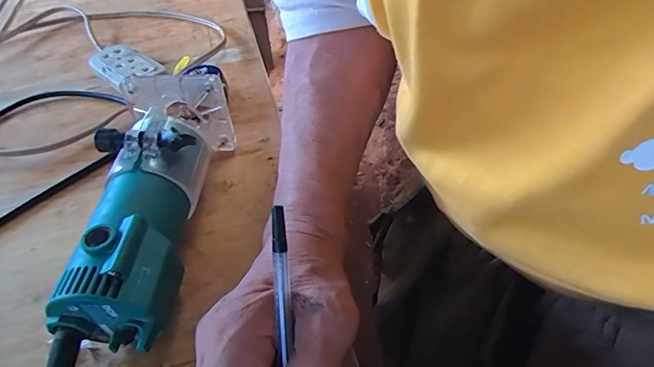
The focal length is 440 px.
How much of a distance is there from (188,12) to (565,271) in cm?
65.9

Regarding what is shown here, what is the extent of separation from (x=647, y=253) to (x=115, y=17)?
76.0 centimetres

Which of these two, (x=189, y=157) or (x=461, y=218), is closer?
(x=461, y=218)

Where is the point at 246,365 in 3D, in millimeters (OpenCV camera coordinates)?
(-39, 89, 214)

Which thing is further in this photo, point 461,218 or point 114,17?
point 114,17

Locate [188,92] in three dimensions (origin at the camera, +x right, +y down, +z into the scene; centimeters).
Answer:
(-12.5, -8.2, 39.4)

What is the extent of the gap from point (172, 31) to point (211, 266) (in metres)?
0.45

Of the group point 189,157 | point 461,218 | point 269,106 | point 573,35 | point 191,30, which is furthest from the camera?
point 191,30

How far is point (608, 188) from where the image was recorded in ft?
0.60

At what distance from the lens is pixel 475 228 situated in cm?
25.6

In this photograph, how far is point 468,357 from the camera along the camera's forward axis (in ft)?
1.73

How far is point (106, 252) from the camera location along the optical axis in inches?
10.80

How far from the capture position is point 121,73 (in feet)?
1.79

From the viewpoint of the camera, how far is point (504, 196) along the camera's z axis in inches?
8.68

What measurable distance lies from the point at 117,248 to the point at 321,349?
14.4cm

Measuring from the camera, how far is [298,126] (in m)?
0.32

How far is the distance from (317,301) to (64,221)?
283 millimetres

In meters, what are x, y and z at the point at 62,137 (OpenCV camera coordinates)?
(-0.290, -0.051, 0.479)

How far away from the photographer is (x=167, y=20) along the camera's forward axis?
2.246ft

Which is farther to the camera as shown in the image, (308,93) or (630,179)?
(308,93)

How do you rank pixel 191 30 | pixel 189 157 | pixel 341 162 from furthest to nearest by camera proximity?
pixel 191 30 → pixel 189 157 → pixel 341 162

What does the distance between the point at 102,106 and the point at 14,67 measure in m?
0.22

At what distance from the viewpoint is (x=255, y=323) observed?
0.735 feet
